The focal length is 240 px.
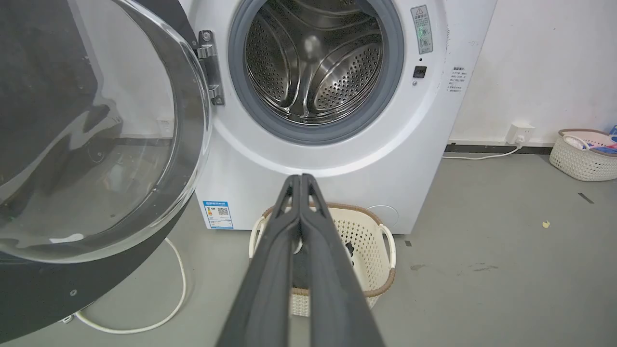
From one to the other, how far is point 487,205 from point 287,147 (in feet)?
2.580

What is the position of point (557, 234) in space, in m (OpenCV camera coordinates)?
(0.819, 0.219, 0.728)

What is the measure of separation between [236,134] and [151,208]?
0.871 feet

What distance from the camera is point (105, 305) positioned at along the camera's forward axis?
21.27 inches

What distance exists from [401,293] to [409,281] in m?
0.045

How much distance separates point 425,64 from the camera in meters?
0.449

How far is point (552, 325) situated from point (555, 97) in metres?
0.987

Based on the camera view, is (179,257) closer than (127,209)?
No

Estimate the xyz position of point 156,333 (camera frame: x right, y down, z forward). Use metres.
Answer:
(-0.325, 0.360, 0.494)

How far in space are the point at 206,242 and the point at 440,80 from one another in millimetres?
722

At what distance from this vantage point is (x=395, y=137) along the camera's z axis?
20.95 inches

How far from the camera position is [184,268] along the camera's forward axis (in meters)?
0.626

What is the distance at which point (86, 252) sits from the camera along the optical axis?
22.7cm

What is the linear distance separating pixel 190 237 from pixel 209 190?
206mm

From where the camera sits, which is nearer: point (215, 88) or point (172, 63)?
point (172, 63)

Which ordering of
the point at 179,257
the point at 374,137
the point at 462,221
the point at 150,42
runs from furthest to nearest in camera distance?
the point at 462,221 > the point at 179,257 > the point at 374,137 > the point at 150,42

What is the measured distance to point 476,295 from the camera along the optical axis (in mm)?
573

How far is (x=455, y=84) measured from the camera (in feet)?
1.472

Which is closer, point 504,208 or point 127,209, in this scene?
point 127,209

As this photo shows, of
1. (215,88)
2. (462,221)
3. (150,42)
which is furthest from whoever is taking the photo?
(462,221)

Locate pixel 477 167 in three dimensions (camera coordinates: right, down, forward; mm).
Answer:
(770, 2, 1046)

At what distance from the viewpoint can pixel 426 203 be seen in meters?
0.858

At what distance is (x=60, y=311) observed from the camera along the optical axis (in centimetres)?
27.5
